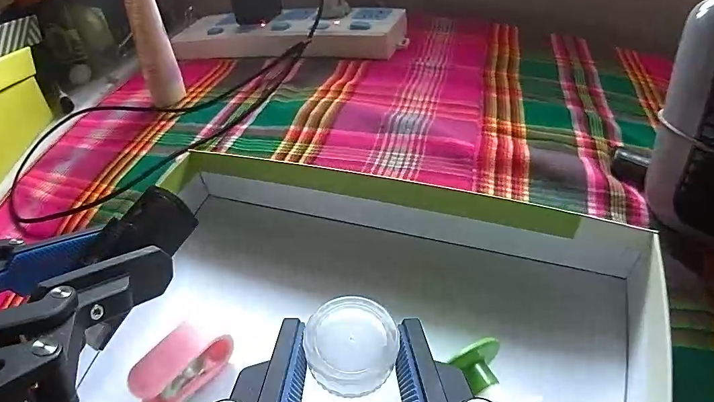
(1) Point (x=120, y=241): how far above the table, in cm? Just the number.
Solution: 6.0
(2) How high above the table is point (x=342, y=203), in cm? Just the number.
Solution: 1.5
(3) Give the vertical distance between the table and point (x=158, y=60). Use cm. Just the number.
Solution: 4.5
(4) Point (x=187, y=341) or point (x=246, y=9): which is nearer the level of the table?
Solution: point (x=187, y=341)
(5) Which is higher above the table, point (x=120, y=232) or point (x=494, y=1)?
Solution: point (x=120, y=232)
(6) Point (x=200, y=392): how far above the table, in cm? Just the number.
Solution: 0.0
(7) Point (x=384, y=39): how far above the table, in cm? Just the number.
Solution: 2.0
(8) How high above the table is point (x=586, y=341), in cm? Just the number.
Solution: 0.0
